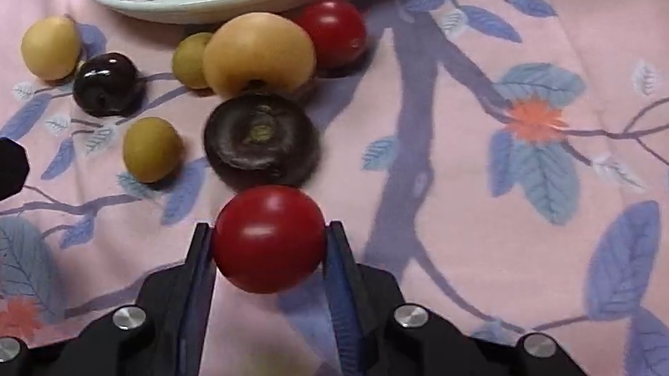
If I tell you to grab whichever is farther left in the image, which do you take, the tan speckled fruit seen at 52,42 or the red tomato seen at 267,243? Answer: The tan speckled fruit.
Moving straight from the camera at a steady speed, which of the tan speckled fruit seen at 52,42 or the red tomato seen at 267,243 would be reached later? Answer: The tan speckled fruit.
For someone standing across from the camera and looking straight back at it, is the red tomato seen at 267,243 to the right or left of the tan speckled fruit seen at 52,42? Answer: Left.
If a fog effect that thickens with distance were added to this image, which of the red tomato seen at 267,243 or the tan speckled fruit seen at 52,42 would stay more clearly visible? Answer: The red tomato.
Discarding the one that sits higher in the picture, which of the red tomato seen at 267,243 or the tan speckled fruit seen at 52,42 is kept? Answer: The red tomato.
